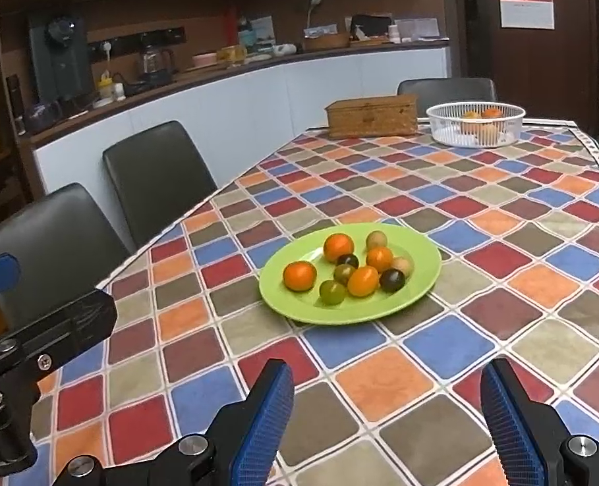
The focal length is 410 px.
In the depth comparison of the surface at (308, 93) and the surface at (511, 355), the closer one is the surface at (511, 355).
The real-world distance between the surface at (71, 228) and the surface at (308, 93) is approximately 1.64m.
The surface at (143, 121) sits 1.32m from the camera.
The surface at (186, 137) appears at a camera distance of 1.40m.
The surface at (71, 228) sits 0.94m from the camera.
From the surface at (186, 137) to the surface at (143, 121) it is 0.18m.
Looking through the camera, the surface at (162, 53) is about 1.73m away.
